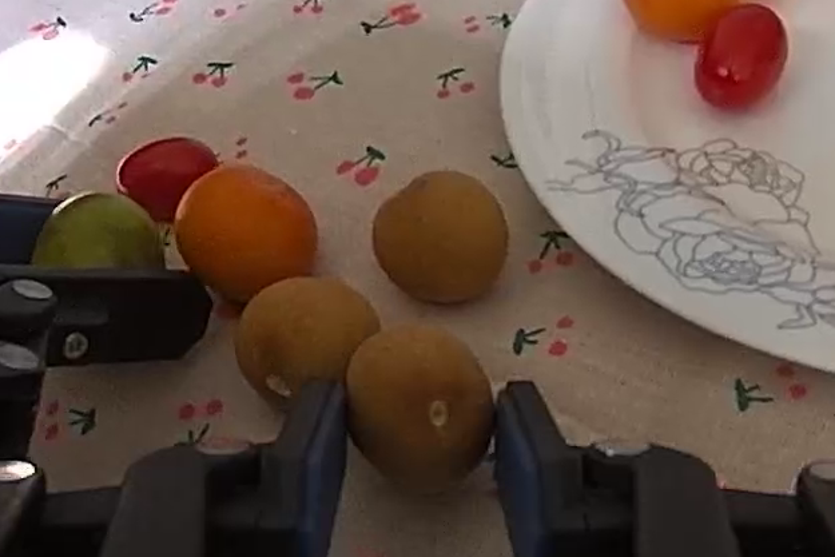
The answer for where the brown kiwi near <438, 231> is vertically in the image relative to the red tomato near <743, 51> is down.
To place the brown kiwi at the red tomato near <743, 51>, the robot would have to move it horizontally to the right in the image.
